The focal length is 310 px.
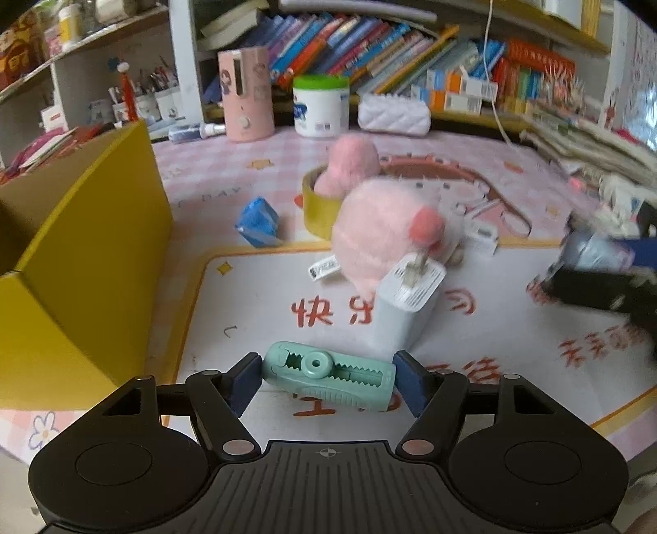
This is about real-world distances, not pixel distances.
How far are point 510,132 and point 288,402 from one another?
686 mm

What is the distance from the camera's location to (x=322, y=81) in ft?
1.283

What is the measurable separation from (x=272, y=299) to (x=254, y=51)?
397mm

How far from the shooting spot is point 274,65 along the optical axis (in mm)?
496

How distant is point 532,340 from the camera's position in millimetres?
190

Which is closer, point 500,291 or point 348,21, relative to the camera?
point 500,291

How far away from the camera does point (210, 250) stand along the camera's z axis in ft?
0.854

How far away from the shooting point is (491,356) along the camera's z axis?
0.601 ft

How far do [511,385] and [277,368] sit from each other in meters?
0.102

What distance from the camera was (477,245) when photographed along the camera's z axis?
25.7cm

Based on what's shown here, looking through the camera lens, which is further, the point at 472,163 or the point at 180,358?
the point at 472,163

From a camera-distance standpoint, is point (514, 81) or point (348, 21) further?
point (514, 81)

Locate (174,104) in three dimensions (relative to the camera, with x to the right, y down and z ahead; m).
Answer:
(-0.387, -0.446, 0.597)

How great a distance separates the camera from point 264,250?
0.258 meters

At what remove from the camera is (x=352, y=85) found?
0.540m

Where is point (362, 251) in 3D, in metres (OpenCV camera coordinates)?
(0.020, -0.020, 0.188)

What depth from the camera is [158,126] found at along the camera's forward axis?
0.589 meters

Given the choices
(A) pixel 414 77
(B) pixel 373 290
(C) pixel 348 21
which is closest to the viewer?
(B) pixel 373 290

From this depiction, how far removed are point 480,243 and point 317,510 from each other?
264 mm

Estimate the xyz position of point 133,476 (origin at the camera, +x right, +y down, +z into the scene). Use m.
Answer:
(-0.040, 0.039, 0.043)

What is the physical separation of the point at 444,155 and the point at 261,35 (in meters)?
0.430

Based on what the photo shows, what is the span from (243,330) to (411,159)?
340 mm

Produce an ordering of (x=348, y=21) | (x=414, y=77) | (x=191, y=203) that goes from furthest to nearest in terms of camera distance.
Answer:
(x=414, y=77)
(x=348, y=21)
(x=191, y=203)
